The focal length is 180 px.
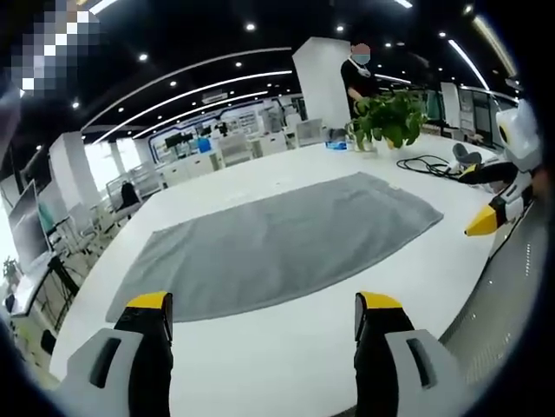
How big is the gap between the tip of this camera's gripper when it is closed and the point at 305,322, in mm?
110

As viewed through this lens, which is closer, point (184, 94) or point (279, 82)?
point (184, 94)

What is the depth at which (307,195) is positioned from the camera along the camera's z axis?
0.496m

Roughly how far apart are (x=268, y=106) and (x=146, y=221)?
245.21 inches

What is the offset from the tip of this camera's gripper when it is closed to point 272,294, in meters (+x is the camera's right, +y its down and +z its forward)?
(0.005, 0.062, 0.112)

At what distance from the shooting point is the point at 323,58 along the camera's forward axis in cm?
238.1

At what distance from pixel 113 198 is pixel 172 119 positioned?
427.7 centimetres

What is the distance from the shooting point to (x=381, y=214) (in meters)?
0.337

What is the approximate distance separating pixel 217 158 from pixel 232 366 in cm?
288.7

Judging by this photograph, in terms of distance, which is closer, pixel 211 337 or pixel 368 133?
pixel 211 337

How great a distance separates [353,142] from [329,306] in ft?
2.832

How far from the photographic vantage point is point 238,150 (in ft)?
8.792

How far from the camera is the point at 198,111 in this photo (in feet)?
16.881

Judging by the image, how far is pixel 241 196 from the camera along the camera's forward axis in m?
0.596

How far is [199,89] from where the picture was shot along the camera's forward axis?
403.8 cm

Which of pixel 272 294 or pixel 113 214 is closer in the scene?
pixel 272 294

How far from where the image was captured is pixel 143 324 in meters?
0.061

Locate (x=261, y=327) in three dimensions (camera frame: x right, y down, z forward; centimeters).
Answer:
(-1.2, 14.0, 19.2)

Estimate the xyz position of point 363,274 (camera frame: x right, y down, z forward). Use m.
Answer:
(0.131, 0.087, 0.226)

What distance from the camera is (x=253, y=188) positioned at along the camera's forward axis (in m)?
0.645

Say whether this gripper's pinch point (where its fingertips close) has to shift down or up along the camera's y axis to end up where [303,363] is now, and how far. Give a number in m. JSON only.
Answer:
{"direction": "down", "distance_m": 0.105}

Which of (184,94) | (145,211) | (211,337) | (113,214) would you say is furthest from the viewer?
(184,94)

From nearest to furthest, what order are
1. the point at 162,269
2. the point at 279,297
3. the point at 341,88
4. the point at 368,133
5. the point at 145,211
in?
the point at 279,297
the point at 162,269
the point at 368,133
the point at 145,211
the point at 341,88

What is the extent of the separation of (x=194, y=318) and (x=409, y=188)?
565 mm

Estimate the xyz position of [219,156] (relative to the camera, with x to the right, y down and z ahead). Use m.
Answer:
(-0.796, -0.856, 2.696)

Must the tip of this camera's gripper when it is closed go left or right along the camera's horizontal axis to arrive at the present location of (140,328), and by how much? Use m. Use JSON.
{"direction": "left", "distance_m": 0.059}

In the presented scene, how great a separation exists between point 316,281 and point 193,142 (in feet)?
18.893
